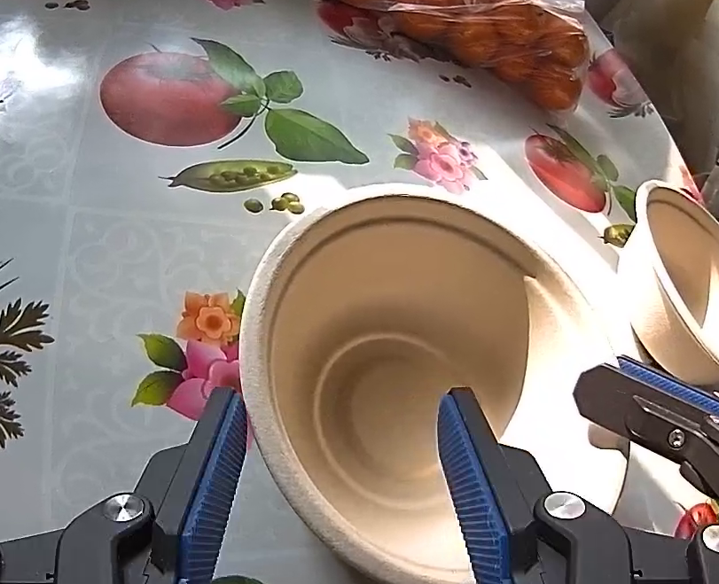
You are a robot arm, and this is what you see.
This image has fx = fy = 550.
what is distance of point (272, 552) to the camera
Its depth is about 15.2 cm.

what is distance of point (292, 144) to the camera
Its depth is about 24.5 cm.

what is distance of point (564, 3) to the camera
Its depth is about 35.0 cm.

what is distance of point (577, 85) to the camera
Its depth is about 35.6 cm.

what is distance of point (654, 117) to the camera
Its depth is about 38.9 cm.

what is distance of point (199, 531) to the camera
Its depth is about 7.8 cm.

